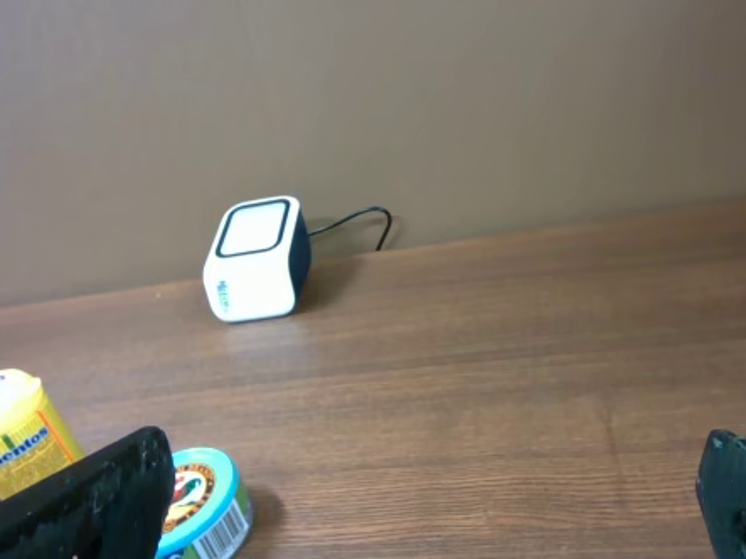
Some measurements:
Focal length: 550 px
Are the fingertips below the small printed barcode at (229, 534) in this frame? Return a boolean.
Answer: false
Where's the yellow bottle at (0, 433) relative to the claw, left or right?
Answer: left
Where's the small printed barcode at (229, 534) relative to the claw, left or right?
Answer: left
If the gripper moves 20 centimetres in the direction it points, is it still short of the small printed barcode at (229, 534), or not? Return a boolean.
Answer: false
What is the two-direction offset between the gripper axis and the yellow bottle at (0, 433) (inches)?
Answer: left: 10.0 inches / down: 6.1 inches
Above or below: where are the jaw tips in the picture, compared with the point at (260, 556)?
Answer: above
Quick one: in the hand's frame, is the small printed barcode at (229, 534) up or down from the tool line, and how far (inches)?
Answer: down: 7.5 inches
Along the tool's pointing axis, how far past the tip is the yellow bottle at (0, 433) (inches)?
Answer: about 6.7 inches
